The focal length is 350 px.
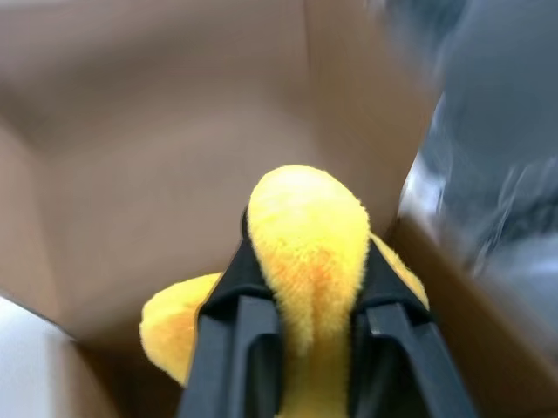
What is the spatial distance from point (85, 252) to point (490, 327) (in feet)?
0.748

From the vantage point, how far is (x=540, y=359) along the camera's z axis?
0.514 feet

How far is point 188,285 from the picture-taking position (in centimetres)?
11.4

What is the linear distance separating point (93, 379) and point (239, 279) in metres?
0.182

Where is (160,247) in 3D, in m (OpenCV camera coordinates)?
(-0.072, 0.023, 0.209)

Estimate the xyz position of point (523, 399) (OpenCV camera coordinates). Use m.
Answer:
(0.115, 0.089, 0.159)

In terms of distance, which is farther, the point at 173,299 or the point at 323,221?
the point at 173,299

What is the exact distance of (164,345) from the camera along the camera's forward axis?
0.333 feet

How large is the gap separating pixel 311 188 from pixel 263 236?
0.015 metres

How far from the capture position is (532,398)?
0.513 feet

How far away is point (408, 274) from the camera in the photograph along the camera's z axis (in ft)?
0.287

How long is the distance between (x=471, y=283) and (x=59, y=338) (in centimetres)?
22.4

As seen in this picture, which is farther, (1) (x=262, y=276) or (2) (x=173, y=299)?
(2) (x=173, y=299)

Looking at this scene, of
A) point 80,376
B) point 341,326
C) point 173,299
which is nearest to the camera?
point 341,326

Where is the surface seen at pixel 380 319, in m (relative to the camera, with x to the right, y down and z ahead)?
(0.017, 0.018, 0.058)

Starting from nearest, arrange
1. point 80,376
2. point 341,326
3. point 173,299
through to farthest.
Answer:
point 341,326
point 173,299
point 80,376

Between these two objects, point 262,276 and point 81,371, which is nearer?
point 262,276

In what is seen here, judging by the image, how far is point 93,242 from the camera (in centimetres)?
20.8

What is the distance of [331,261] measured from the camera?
6.2cm

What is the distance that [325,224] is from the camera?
0.216 ft

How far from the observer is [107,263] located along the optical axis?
203mm

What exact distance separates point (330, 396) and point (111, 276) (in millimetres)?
171
